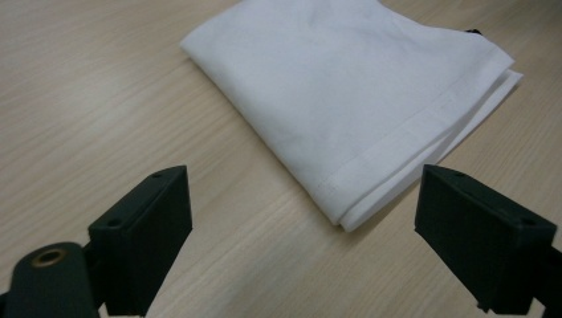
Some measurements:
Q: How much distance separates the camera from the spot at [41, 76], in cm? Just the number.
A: 22.7
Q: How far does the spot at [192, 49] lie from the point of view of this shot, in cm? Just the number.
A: 21.7
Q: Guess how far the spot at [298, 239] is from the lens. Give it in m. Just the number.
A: 0.151
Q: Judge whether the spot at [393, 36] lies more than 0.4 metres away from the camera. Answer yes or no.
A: No.
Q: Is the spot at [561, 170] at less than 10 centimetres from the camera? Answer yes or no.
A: No.
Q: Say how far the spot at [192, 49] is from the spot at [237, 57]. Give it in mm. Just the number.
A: 45
